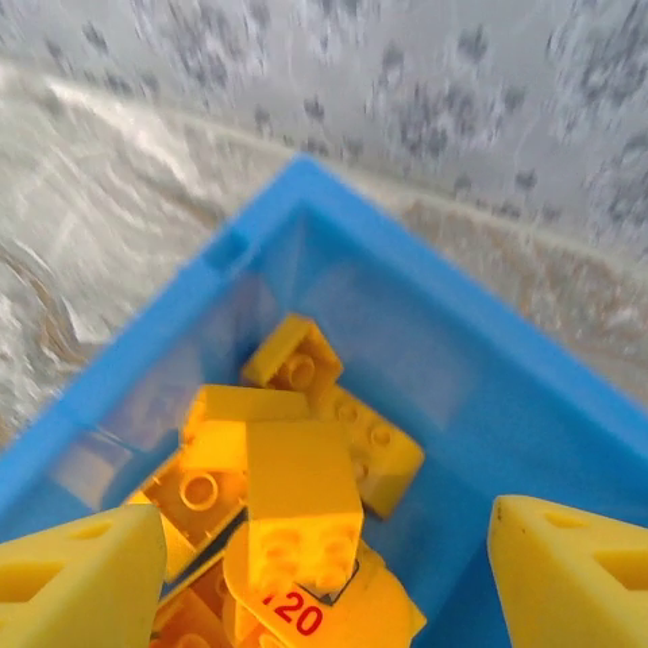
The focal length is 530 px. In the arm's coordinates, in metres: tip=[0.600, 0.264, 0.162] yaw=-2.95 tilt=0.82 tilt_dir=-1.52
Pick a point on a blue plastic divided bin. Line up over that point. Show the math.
Blue plastic divided bin: at (509, 417)
Where the gripper would land: (297, 525)
Gap right in the picture ≈ 0.063 m
Gap up in the picture ≈ 0.029 m
Picture right, in the arm's axes = (cos(yaw), sin(yaw)) = (cos(-2.95), sin(-2.95)) = (-0.982, -0.190)
Picture up, in the arm's axes = (-sin(yaw), cos(yaw)) = (0.190, -0.982)
Move = gap right · picture right + gap up · picture up = 0.063 · (-0.982, -0.190) + 0.029 · (0.190, -0.982) = (-0.056, -0.040) m
New position = tip + move = (0.600, 0.264) + (-0.056, -0.040) = (0.544, 0.224) m
Length of the move = √((-0.056)² + (-0.040)²) = 0.069 m
Lined up before moving (within 0.02 m)? 0.069 ≥ 0.02, so no
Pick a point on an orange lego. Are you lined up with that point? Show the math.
Orange lego: at (296, 361)
Where the gripper would land: (297, 525)
Gap right in the picture ≈ 0.004 m
Gap up in the picture ≈ 0.060 m
Picture right, in the arm's axes = (cos(yaw), sin(yaw)) = (cos(-2.95), sin(-2.95)) = (-0.982, -0.190)
Picture up, in the arm's axes = (-sin(yaw), cos(yaw)) = (0.190, -0.982)
Move = gap right · picture right + gap up · picture up = 0.004 · (-0.982, -0.190) + 0.060 · (0.190, -0.982) = (0.007, -0.060) m
New position = tip + move = (0.600, 0.264) + (0.007, -0.060) = (0.607, 0.204) m
Length of the move = √(0.007² + (-0.060)²) = 0.060 m
Lined up (within 0.02 m)? 0.060 ≥ 0.02, so no
